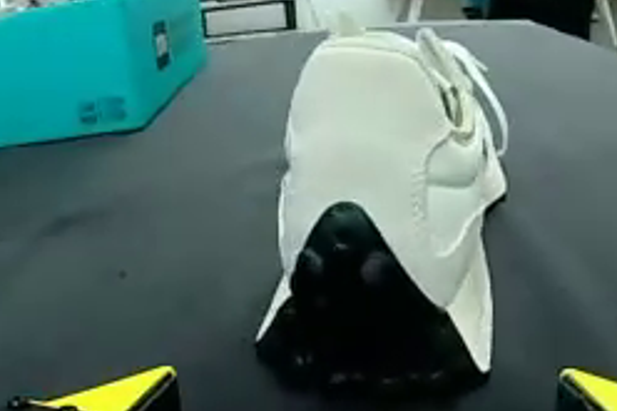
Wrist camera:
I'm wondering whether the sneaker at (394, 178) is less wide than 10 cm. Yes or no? yes
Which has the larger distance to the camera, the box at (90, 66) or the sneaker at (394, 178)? box
